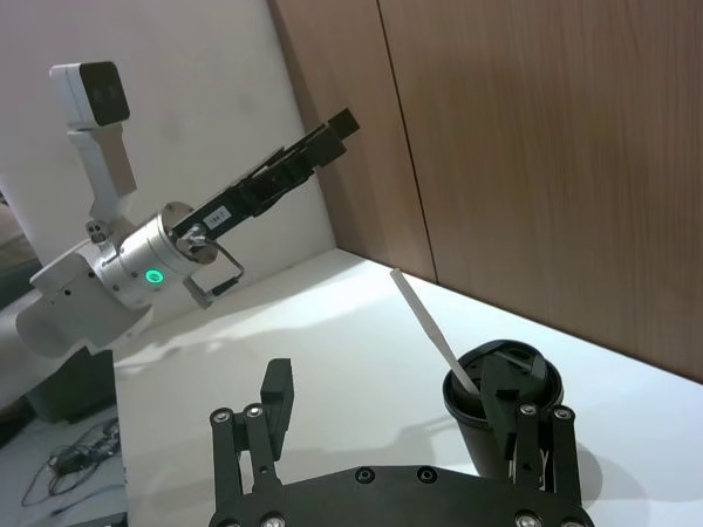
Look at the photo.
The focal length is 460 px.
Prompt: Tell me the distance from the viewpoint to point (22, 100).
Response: Close to 733 millimeters.

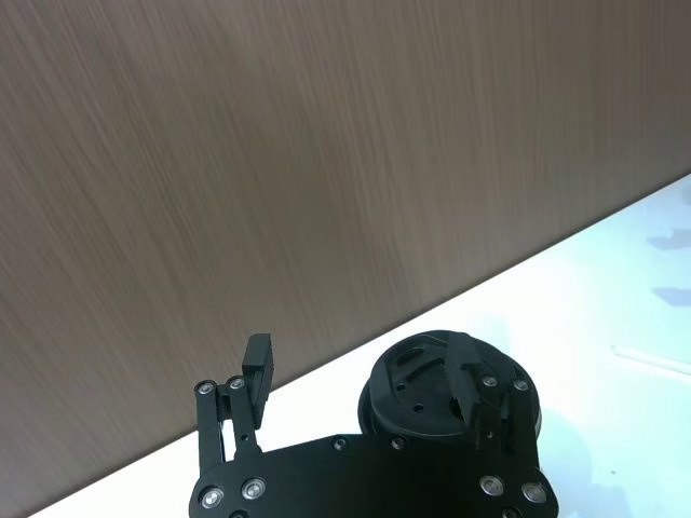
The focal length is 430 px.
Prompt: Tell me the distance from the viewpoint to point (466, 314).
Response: Close to 431 millimeters.

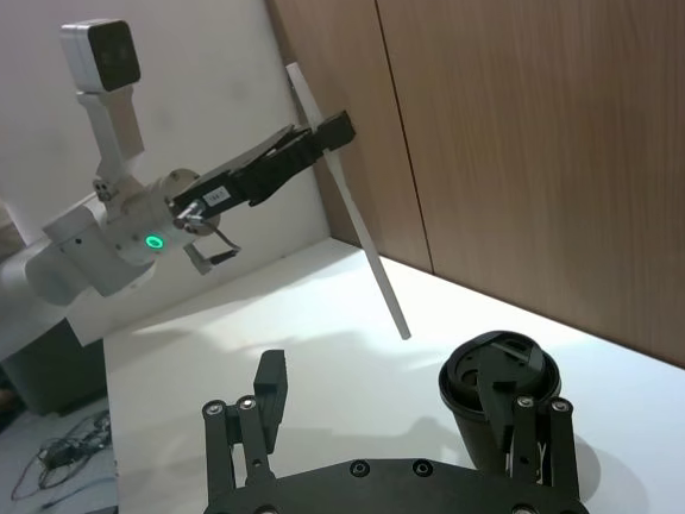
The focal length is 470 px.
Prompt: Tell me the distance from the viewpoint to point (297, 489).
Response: Close to 112 millimeters.

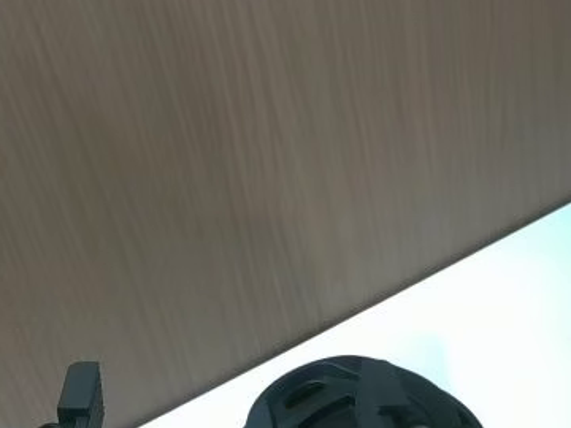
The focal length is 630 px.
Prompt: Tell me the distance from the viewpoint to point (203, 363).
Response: Close to 410 millimeters.

